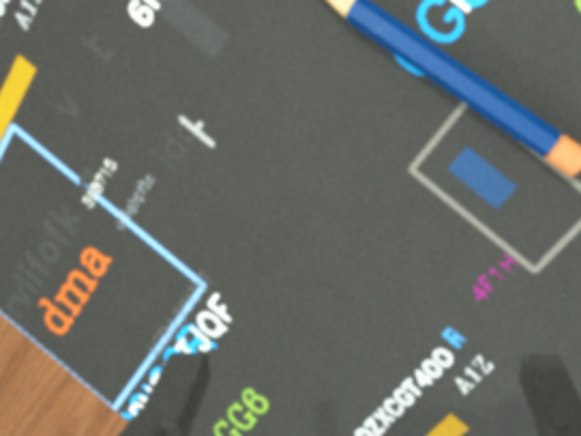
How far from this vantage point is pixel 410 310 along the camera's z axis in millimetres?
216

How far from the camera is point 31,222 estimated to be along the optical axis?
27.3 cm

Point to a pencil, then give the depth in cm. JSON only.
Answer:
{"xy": [453, 78], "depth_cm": 17.8}

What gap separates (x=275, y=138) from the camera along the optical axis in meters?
0.218

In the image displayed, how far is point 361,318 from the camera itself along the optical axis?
225 millimetres

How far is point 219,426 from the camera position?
26.7 centimetres

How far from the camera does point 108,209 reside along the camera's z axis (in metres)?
0.256

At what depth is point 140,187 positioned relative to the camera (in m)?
0.247
